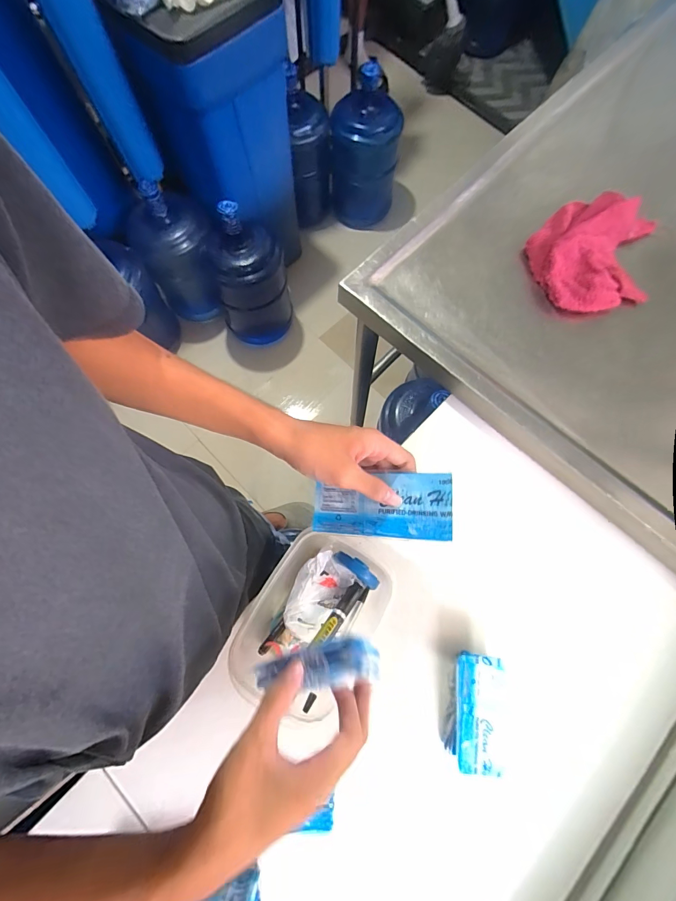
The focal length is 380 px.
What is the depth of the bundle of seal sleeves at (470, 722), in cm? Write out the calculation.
Edge pixels: (475, 653), (472, 776)
Actual span ≈ 12.7 cm
Span in pixels = √((475 - 472)² + (776 - 653)²) = 123 px
Depth = focal length × actual span / span in pixels = 380 × 12.7 / 123 = 39.2 cm
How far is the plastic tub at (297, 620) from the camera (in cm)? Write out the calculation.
Edge pixels: (343, 539), (251, 701)
Actual span ≈ 19.6 cm
Span in pixels = √((343 - 251)² + (701 - 539)²) = 186 px
Depth = focal length × actual span / span in pixels = 380 × 19.6 / 186 = 40.0 cm
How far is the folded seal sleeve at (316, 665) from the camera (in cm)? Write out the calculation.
Edge pixels: (256, 679), (379, 654)
Actual span ≈ 9.4 cm
Span in pixels = √((379 - 256)² + (679 - 654)²) = 126 px
Depth = focal length × actual span / span in pixels = 380 × 9.4 / 126 = 28.3 cm
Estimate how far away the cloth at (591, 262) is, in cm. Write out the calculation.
Edge pixels: (533, 234), (652, 233)
Actual span ≈ 16.1 cm
Span in pixels = √((652 - 533)² + (234 - 233)²) = 119 px
Depth = focal length × actual span / span in pixels = 380 × 16.1 / 119 = 51.4 cm
